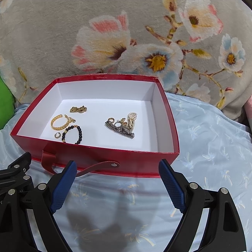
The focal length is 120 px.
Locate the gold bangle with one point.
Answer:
(59, 123)

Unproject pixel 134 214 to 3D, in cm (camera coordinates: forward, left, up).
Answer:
(16.3, -1.7, -15.0)

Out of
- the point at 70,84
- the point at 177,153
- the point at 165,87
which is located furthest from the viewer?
the point at 165,87

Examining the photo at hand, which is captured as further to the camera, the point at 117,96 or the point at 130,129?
the point at 117,96

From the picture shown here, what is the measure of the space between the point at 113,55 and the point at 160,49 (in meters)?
0.14

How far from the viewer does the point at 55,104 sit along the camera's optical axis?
34.3 cm

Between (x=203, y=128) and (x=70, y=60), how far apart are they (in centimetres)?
47.1

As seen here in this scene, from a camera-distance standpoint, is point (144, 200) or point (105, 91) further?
point (105, 91)

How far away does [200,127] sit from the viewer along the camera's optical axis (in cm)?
32.4

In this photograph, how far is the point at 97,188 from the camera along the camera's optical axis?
0.643ft

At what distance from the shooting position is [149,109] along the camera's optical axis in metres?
0.36

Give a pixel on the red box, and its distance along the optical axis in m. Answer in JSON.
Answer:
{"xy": [98, 155], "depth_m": 0.170}

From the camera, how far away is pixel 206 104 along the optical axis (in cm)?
40.8

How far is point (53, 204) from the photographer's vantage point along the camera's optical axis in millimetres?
53

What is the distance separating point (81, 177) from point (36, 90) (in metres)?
0.38

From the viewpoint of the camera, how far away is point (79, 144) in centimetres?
26.8

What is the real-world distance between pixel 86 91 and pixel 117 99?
10.9 cm

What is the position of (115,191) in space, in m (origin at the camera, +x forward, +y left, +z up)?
(0.194, 0.017, -0.120)

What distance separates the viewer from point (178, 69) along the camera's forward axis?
0.35m
